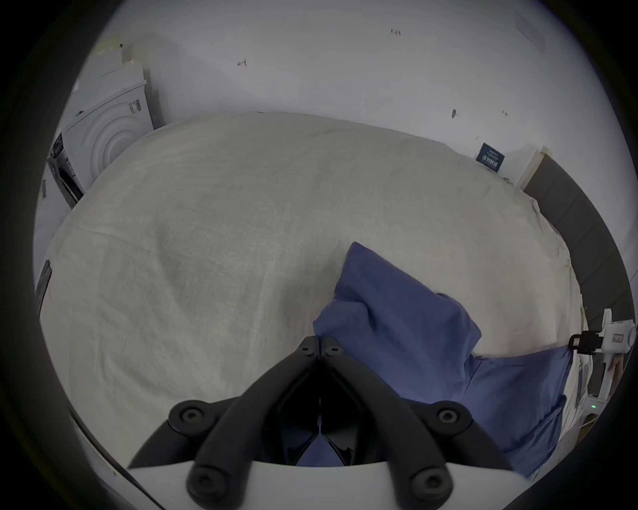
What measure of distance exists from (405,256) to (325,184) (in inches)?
6.99

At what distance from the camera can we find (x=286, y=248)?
0.23m

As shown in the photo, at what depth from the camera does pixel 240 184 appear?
293 millimetres

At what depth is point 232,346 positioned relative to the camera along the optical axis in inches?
6.23

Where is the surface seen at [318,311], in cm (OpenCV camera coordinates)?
(-0.1, 5.8, 18.8)

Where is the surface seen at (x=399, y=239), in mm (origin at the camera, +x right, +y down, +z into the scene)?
(115, -24, 254)

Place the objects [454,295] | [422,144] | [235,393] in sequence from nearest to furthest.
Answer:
1. [235,393]
2. [454,295]
3. [422,144]

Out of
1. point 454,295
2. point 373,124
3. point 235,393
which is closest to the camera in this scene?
point 235,393

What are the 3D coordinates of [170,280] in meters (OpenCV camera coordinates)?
(-0.185, 0.030, 0.185)

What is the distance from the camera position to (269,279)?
20.2 centimetres

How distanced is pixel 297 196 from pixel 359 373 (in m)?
0.26

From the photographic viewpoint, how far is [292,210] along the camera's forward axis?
26.4cm

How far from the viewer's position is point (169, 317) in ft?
0.53

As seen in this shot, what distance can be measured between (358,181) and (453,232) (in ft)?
0.65

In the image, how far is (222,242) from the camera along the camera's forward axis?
22.2 cm

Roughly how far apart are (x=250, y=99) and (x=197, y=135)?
1.353ft

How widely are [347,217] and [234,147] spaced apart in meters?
0.35

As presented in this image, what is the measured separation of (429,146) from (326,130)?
41.1 centimetres

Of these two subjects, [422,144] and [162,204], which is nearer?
[162,204]

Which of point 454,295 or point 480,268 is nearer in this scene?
point 454,295

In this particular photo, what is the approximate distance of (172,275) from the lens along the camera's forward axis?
18.8 centimetres

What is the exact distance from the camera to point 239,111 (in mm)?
702
